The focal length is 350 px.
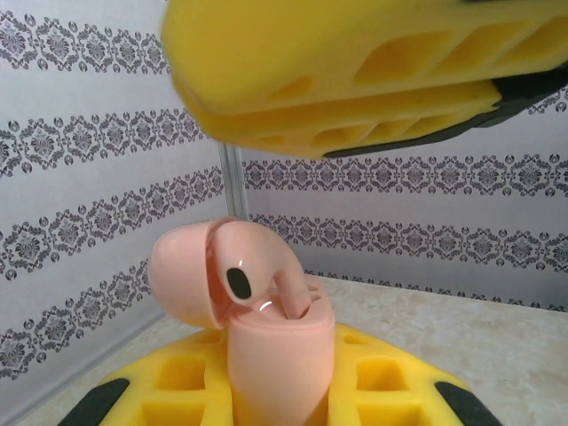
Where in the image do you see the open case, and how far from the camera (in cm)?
(282, 351), 5.9 cm

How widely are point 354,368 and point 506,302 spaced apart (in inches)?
28.25

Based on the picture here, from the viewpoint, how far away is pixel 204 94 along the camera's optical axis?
46mm

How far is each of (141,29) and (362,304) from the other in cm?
63.3

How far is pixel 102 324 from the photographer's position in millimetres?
584

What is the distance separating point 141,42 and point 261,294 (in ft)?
2.269

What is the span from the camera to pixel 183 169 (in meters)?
0.729

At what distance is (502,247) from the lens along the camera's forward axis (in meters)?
0.618

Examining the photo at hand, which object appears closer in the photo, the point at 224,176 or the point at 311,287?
the point at 311,287

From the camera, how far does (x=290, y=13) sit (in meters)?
0.038

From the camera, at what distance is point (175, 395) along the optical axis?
0.060m

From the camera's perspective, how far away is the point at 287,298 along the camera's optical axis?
0.068m

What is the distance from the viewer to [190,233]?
6.5 cm

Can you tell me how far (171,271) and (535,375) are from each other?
53.6cm

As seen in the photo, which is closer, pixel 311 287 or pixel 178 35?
pixel 178 35

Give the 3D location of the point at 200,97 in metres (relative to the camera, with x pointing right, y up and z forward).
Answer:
(-0.010, 0.016, 0.047)

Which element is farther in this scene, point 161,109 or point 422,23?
point 161,109

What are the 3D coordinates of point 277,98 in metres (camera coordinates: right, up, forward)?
(0.000, 0.015, 0.045)
